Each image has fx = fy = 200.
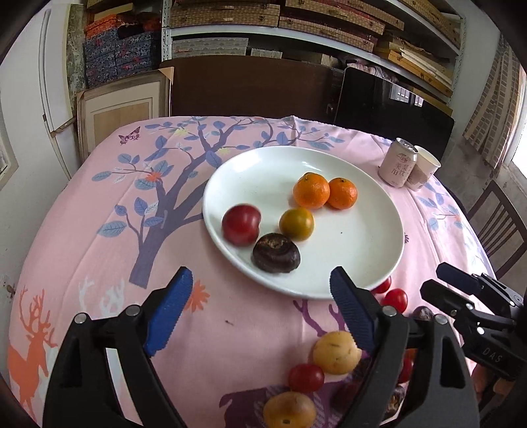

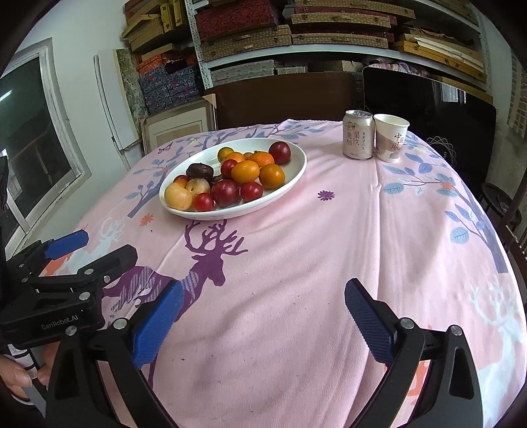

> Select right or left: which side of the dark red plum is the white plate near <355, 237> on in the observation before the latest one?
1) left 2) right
2) right
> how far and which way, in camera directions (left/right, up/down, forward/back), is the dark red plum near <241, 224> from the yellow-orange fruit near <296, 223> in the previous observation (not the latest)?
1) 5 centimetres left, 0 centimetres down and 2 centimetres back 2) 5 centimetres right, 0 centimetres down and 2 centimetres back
1) 5 centimetres left, 0 centimetres down and 2 centimetres back
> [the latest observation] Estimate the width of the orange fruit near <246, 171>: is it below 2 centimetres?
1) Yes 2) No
2) No
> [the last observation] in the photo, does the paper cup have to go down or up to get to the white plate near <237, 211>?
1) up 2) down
2) down
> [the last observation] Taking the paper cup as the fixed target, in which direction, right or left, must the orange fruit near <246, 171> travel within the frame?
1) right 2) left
1) right
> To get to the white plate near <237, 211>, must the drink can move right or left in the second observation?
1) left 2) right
1) left
